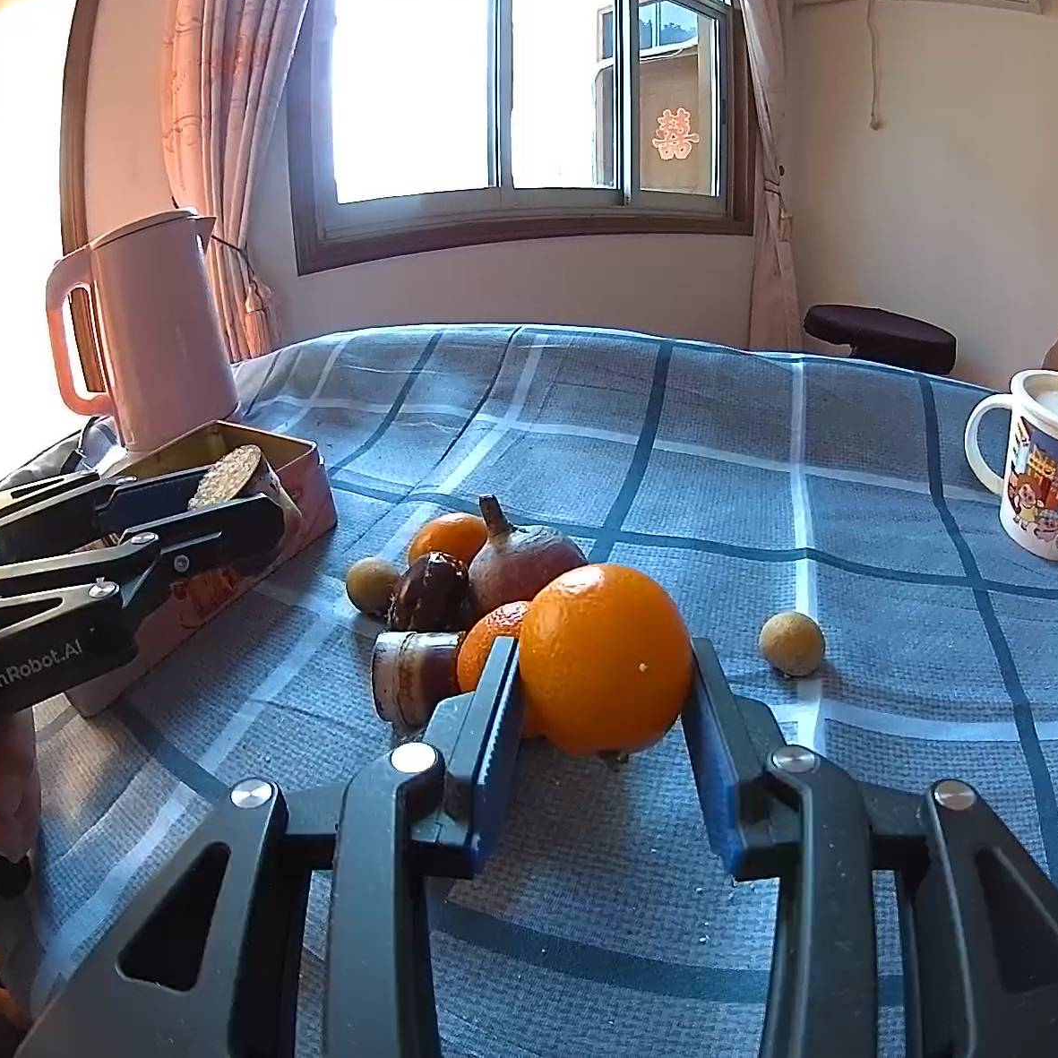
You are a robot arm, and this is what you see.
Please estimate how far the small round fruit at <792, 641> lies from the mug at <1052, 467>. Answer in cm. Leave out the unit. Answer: 20.3
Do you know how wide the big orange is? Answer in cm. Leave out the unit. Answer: 3.2
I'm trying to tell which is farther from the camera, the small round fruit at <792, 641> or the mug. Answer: mug
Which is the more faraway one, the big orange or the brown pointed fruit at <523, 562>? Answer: brown pointed fruit
